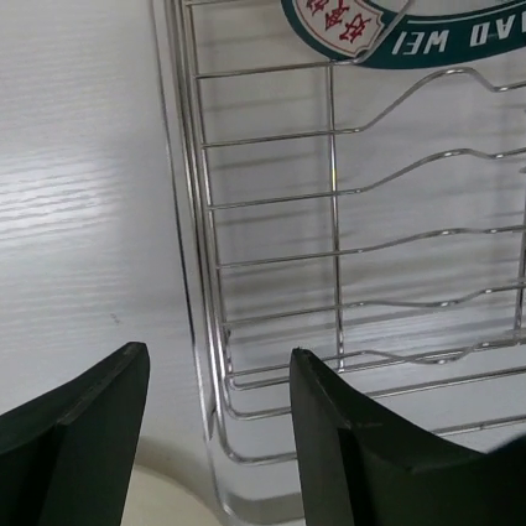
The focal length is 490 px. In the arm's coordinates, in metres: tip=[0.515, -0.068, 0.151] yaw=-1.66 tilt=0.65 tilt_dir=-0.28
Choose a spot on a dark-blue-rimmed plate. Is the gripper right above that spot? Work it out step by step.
Dark-blue-rimmed plate: at (446, 31)
Spot straight below the gripper: (192, 274)
Error right in the picture ≈ 0.120 m
Error up in the picture ≈ 0.121 m
Picture right, in the arm's axes = (cos(yaw), sin(yaw)) = (cos(-1.66), sin(-1.66)) = (-0.089, -0.996)
Picture up, in the arm's axes = (-sin(yaw), cos(yaw)) = (0.996, -0.089)
Move = error right * picture right + error up * picture up = 0.120 * (-0.089, -0.996) + 0.121 * (0.996, -0.089) = (0.110, -0.130) m
Goal = tip + move = (0.515, -0.068) + (0.110, -0.130) = (0.625, -0.198) m
Distance to move = sqrt(0.110^2 + (-0.130)^2) = 0.170 m
Lined up (within 0.02 m)? 0.170 >= 0.02, so no
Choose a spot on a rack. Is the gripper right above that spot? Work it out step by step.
Rack: at (280, 253)
Spot straight below the gripper: (192, 274)
Error right in the picture ≈ 0.050 m
Error up in the picture ≈ 0.012 m
Picture right, in the arm's axes = (cos(yaw), sin(yaw)) = (cos(-1.66), sin(-1.66)) = (-0.089, -0.996)
Picture up, in the arm's axes = (-sin(yaw), cos(yaw)) = (0.996, -0.089)
Move = error right * picture right + error up * picture up = 0.050 * (-0.089, -0.996) + 0.012 * (0.996, -0.089) = (0.008, -0.051) m
Goal = tip + move = (0.515, -0.068) + (0.008, -0.051) = (0.523, -0.119) m
Distance to move = sqrt(0.008^2 + (-0.051)^2) = 0.052 m
Lined up (within 0.02 m)? 0.052 >= 0.02, so no
